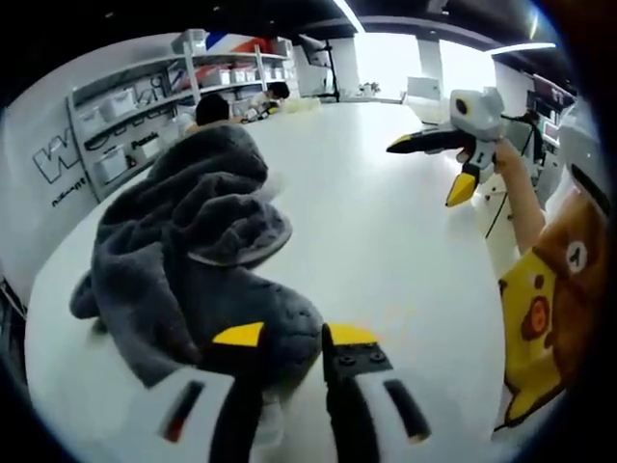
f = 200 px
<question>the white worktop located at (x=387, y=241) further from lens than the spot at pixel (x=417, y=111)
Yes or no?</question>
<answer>no</answer>
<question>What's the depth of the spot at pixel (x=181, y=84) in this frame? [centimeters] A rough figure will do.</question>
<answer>192 cm</answer>
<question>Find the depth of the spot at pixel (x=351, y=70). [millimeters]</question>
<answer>4053 mm</answer>
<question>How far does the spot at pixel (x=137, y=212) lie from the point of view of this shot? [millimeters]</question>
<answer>180 mm</answer>
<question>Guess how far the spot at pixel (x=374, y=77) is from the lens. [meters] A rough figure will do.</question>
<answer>3.97 m</answer>
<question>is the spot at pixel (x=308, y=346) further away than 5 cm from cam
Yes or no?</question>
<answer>yes</answer>
